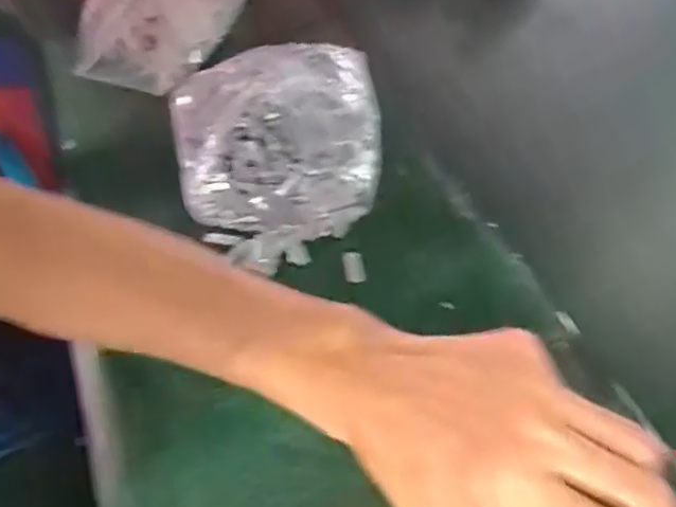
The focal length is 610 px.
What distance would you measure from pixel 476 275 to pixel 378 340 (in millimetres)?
248

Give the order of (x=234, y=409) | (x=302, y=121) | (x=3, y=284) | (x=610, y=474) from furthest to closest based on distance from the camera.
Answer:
(x=302, y=121)
(x=234, y=409)
(x=3, y=284)
(x=610, y=474)

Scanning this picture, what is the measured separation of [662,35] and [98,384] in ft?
4.30

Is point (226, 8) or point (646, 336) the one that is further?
point (646, 336)

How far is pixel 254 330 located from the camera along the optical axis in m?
0.27

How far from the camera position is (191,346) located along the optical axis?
282 mm

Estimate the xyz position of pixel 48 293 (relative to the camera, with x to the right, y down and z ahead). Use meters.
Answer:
(-0.139, 0.019, 0.293)

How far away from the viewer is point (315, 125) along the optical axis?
49.6 cm

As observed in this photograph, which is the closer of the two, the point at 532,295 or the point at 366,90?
the point at 532,295

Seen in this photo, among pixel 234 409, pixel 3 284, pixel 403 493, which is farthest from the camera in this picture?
pixel 234 409

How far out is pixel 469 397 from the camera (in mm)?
236

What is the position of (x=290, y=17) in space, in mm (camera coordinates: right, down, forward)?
(-73, -364, 932)

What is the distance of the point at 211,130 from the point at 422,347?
1.013 ft

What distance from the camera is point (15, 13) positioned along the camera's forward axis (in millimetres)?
730

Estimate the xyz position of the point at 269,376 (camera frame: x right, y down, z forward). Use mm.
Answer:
(-30, 55, 273)

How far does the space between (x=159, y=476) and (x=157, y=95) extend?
0.33 metres

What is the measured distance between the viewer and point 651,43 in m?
1.27

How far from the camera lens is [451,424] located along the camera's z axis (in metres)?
0.23

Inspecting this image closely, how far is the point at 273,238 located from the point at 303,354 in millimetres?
200

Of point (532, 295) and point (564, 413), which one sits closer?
point (564, 413)

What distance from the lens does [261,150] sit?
1.610ft

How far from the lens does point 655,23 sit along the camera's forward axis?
1.23m
